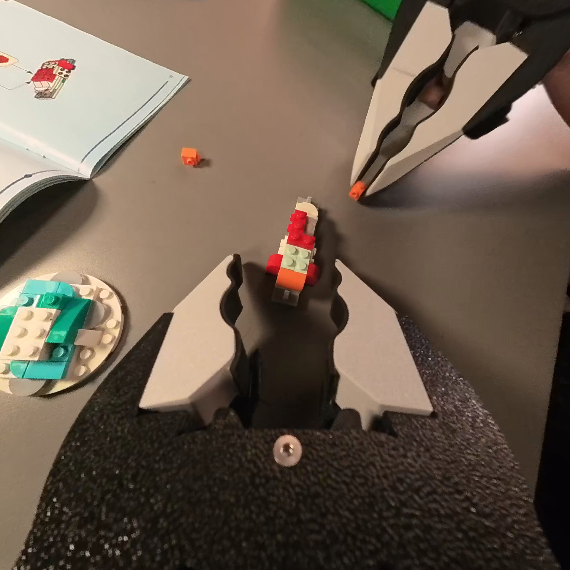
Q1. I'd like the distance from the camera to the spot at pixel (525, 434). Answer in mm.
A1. The scene depth at the spot at pixel (525, 434) is 144 millimeters.

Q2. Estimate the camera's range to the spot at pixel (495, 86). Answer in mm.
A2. The z-distance from the camera to the spot at pixel (495, 86) is 135 millimeters.

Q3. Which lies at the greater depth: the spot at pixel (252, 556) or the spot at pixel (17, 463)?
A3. Between the spot at pixel (252, 556) and the spot at pixel (17, 463), the one lying at greater depth is the spot at pixel (17, 463).

